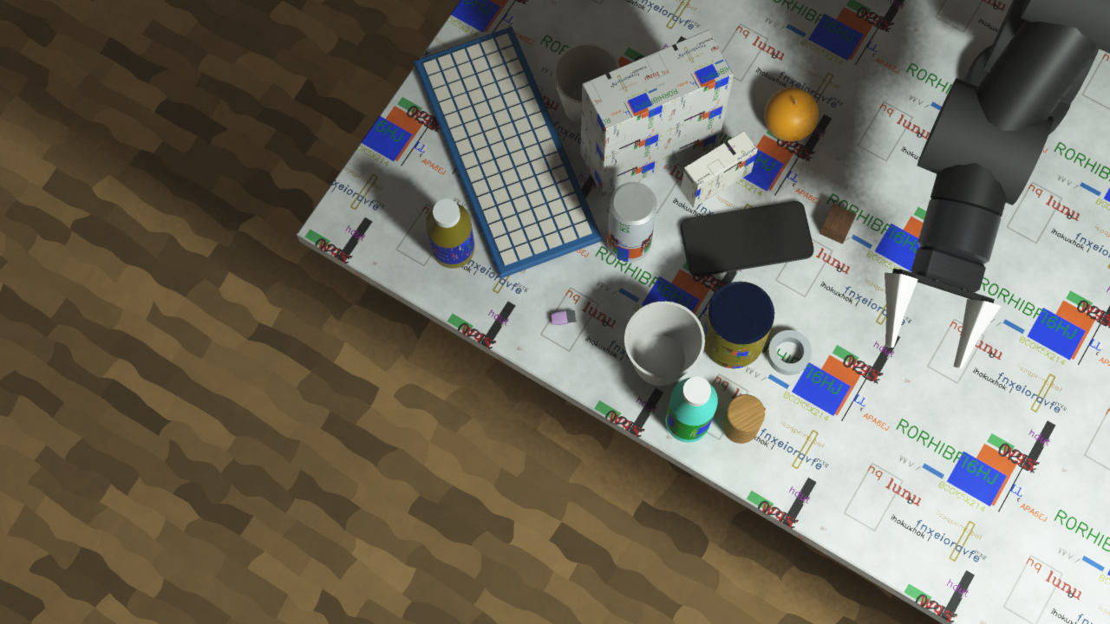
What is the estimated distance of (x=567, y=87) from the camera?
6.727 ft

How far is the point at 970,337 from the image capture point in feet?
5.671

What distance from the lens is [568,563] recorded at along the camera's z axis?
2777mm

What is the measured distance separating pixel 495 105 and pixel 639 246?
264mm

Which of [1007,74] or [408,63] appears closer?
[1007,74]

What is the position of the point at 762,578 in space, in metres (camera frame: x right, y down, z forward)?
(0.343, 0.441, 2.768)

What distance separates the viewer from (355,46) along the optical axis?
3.060m

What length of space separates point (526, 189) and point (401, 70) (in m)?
1.100

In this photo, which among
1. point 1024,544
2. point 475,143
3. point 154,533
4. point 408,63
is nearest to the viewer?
point 1024,544

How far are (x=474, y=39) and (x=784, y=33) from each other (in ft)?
1.266

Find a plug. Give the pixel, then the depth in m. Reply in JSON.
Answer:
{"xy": [563, 317], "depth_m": 1.972}

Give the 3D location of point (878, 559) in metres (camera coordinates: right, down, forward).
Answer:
(0.366, 0.280, 1.896)

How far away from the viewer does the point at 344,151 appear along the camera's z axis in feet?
9.838

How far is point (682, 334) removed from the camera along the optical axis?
1.945 metres

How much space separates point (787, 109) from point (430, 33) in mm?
1214

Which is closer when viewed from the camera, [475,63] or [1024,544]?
[1024,544]

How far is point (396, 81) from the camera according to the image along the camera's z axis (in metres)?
3.038

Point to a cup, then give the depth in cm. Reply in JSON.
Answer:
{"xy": [580, 71], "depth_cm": 203.8}

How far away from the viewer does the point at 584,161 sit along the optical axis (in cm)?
204.1
